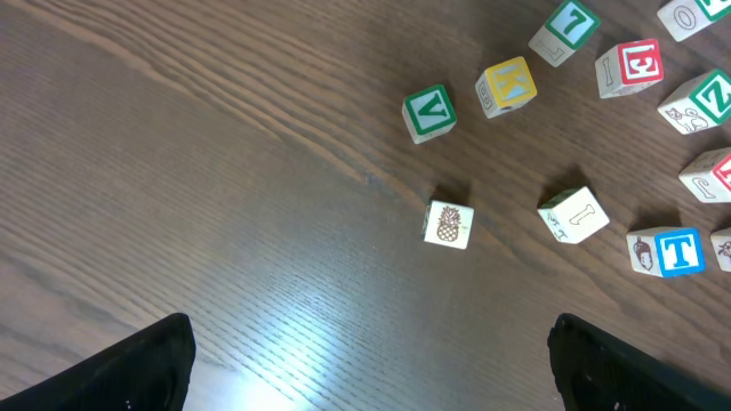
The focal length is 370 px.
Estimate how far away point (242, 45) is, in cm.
30.3
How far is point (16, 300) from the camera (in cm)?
30.5
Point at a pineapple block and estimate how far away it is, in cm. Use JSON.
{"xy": [448, 220], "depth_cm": 26.1}
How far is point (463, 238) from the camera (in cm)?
26.0
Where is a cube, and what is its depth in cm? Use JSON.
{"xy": [575, 217], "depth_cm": 25.8}
